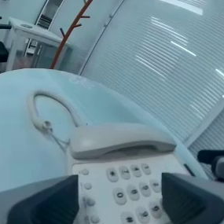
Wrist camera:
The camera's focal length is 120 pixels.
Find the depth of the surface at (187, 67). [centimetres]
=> 65.0 cm
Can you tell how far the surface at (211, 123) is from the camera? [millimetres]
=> 584 mm
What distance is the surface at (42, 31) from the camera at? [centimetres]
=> 100.6 cm
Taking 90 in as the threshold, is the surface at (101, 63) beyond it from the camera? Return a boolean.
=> false
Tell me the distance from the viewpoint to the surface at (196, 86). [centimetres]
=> 62.8 cm
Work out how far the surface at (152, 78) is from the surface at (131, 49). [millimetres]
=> 285 mm
